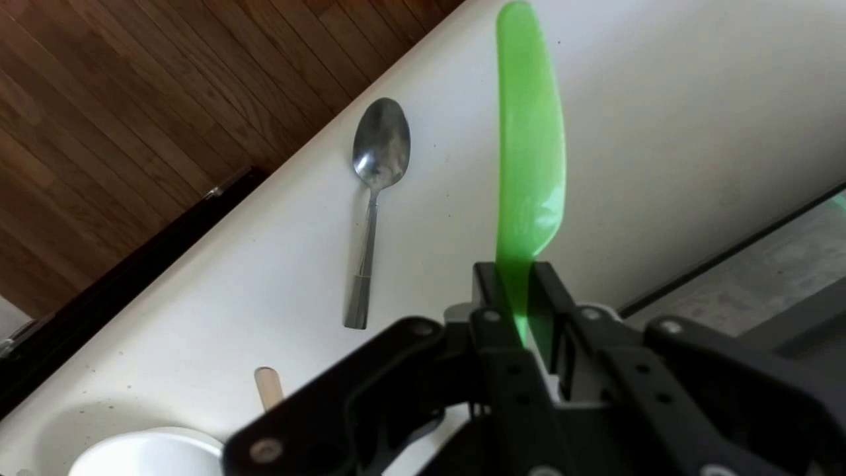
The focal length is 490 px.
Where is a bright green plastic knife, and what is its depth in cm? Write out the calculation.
Pixel: (528, 131)
Opposite edges: (499, 185), (566, 185)
Apparent size = 566 - 499 = 67 px
True size: about 2.1 cm
Depth = focal length * true size / apparent size = 490 * 2.1 / 67 = 15.4 cm
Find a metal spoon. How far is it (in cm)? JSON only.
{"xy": [382, 145], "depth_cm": 27.6}
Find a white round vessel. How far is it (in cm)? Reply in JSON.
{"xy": [151, 457], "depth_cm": 36.4}
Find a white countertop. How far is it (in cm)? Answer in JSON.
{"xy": [437, 217], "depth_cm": 31.7}
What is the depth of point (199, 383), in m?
0.365
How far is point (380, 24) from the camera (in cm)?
113.8
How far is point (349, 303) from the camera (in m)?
0.340
